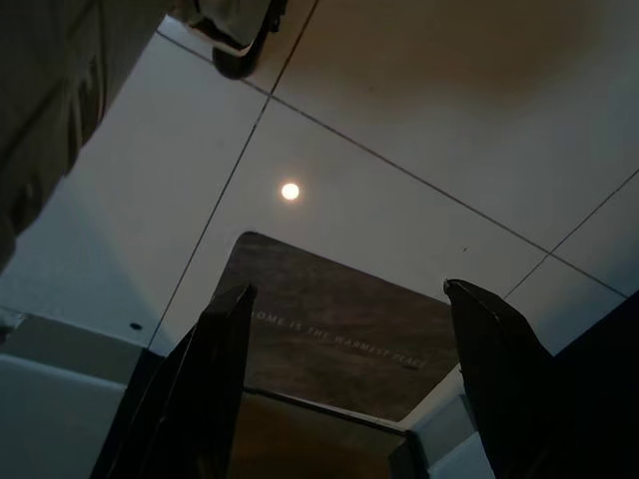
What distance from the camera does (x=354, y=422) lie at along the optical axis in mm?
947

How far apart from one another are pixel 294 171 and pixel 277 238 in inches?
4.85

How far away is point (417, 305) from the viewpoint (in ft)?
2.530

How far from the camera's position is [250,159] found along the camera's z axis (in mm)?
601

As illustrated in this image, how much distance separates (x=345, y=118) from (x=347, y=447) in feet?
2.636

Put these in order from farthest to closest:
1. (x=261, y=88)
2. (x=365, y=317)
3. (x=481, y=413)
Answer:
(x=365, y=317), (x=261, y=88), (x=481, y=413)

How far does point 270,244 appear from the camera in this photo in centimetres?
68.4

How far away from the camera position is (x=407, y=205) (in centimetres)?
65.2

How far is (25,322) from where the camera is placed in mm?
819

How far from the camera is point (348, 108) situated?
56.5 centimetres

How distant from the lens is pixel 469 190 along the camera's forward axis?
2.105 ft

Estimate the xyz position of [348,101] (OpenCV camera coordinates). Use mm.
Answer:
(40, -185, 560)

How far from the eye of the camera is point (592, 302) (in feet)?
2.597

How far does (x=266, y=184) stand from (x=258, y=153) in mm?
51

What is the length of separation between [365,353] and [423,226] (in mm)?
312

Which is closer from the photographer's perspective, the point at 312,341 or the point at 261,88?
the point at 261,88

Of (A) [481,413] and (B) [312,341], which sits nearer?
(A) [481,413]

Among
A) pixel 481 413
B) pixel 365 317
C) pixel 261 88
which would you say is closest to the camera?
pixel 481 413

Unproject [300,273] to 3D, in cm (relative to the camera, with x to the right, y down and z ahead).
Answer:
(-3.5, 6.8, 71.7)

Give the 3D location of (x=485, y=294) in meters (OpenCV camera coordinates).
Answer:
(0.040, 0.014, 0.097)

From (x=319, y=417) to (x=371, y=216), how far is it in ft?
1.733

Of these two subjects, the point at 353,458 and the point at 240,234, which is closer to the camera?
the point at 240,234

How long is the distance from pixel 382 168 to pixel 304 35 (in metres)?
0.217
